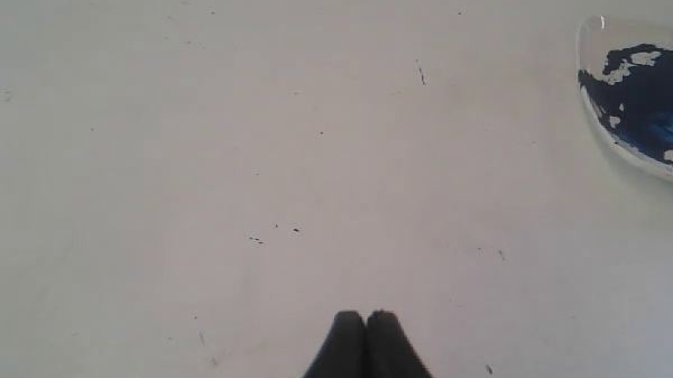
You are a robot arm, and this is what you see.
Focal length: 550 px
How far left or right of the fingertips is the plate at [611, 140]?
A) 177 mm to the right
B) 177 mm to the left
A)
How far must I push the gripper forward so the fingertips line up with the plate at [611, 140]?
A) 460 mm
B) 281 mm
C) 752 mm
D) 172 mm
B)
